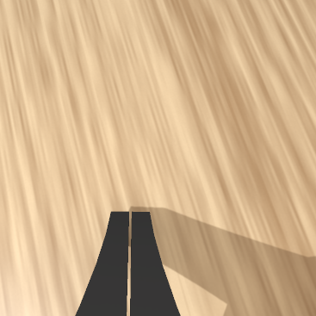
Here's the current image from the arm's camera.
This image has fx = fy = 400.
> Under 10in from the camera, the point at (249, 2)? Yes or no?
Yes
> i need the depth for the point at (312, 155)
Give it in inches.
5.8in
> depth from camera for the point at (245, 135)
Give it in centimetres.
15.2cm
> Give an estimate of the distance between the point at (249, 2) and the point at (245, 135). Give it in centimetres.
6.0cm
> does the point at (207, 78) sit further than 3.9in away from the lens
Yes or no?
Yes
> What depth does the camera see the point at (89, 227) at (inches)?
5.7in
